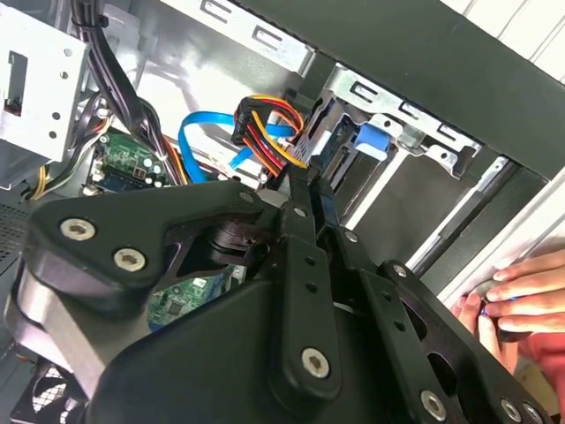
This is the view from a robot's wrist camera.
Point 496,246 is more remote from the camera than point 194,51 by 0.11 meters.
Point 372,102 sits 0.16 meters from the camera.
The estimated depth of point 364,260 from the camera is 0.12 meters.
From the viewpoint of this photo, point 298,140 is 0.24 meters away.
Looking through the camera, point 504,160 is about 0.17 meters away.
